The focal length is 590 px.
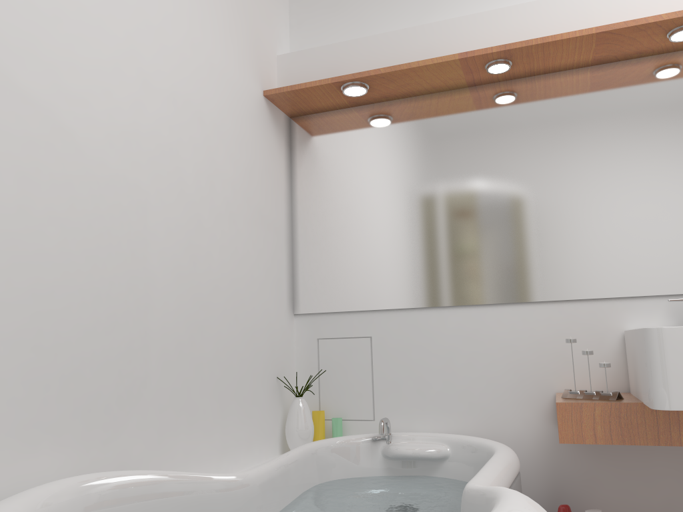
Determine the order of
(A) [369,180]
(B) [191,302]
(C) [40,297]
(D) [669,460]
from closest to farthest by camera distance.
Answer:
(C) [40,297] < (B) [191,302] < (D) [669,460] < (A) [369,180]

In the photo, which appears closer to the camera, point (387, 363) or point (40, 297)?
point (40, 297)

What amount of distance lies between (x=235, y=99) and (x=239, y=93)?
0.04m

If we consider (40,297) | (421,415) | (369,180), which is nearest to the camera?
(40,297)

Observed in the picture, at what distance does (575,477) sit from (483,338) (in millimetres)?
575

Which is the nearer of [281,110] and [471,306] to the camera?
[471,306]

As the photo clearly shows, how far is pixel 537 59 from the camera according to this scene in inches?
86.0

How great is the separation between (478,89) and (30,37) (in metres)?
1.66

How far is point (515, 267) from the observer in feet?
7.39

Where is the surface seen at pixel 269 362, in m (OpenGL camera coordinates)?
(-0.28, -0.41, -2.29)

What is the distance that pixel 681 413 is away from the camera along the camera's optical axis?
5.59 feet

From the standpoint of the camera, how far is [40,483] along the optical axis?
1.25 m

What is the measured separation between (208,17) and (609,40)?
1401mm

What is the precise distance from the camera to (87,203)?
144 cm

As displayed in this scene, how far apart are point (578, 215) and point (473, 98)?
629mm

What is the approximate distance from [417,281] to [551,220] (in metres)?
0.56

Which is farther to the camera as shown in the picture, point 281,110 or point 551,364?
point 281,110

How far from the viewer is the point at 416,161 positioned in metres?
2.44

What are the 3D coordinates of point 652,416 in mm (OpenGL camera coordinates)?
(908, -468, -1726)

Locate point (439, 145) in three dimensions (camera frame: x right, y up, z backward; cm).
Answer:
(40, 45, -242)

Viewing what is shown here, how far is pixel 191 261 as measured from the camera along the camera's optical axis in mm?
1847

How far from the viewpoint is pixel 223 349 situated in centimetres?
198

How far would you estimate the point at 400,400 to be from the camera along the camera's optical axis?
234 cm
